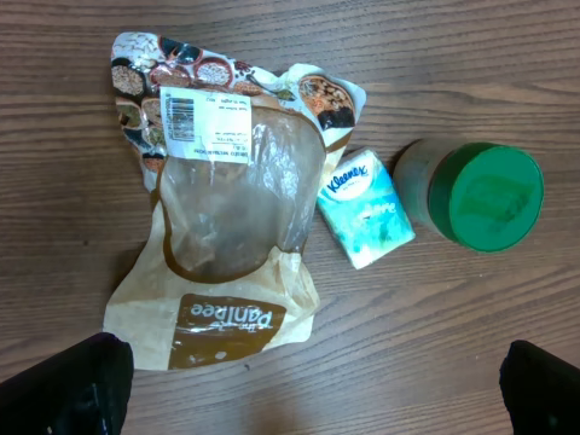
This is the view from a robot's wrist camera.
How far forward is the small Kleenex pack, measured from the fingertips along where the gripper points in millimetres?
Answer:
181mm
What distance is the green-lidded jar from the camera at in millimetres?
Answer:
230mm
The small Kleenex pack left of the gripper?
Answer:
No
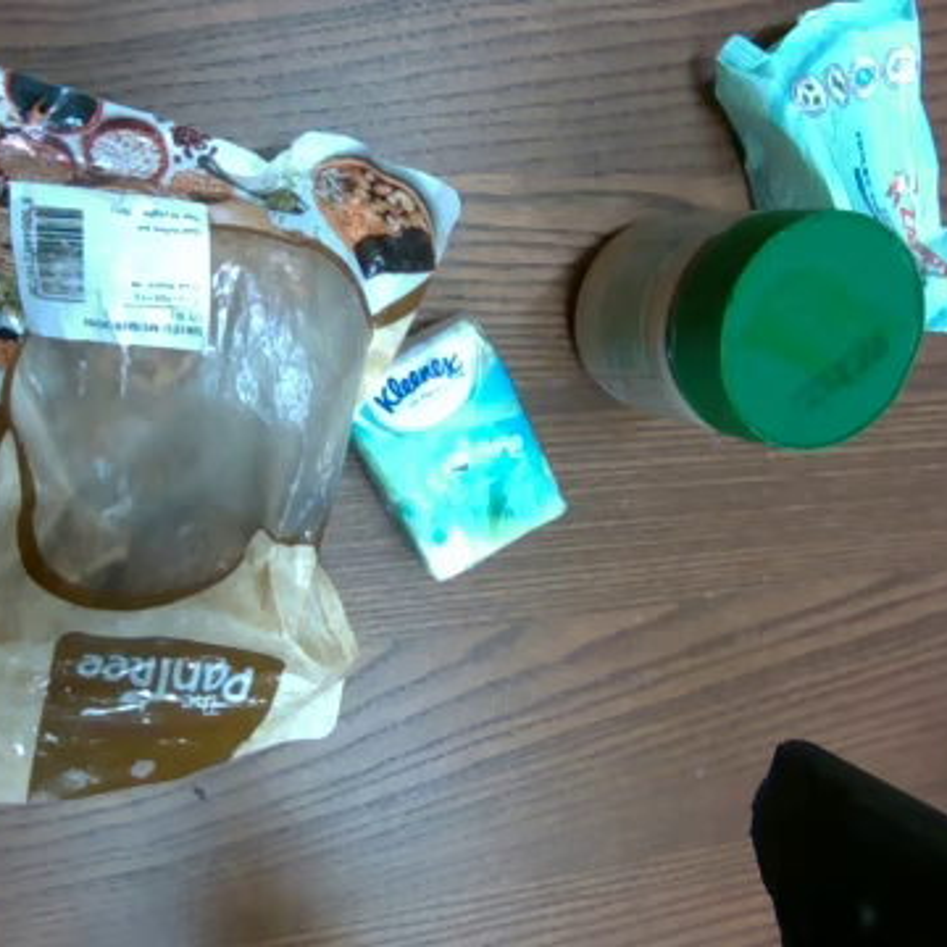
How far forward is the teal tissue pack seen at (443, 435), measured from the fingertips along where the gripper points in millimetres?
Answer:
182mm
What distance is the brown snack bag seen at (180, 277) from the camera at in millimetres?
Answer:
220mm
The green-lidded jar left of the gripper?
Answer:
No
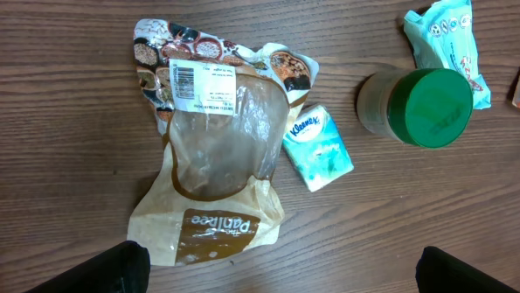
How far forward is the teal tissue pack seen at (313, 143), measured from the fingertips along where the gripper points in millimetres?
Answer:
182mm
What distance is the teal snack packet seen at (438, 30) from the camera at in millimetres?
Answer:
278mm
The teal snack packet seen at (438, 30) left of the gripper?
Answer:
No
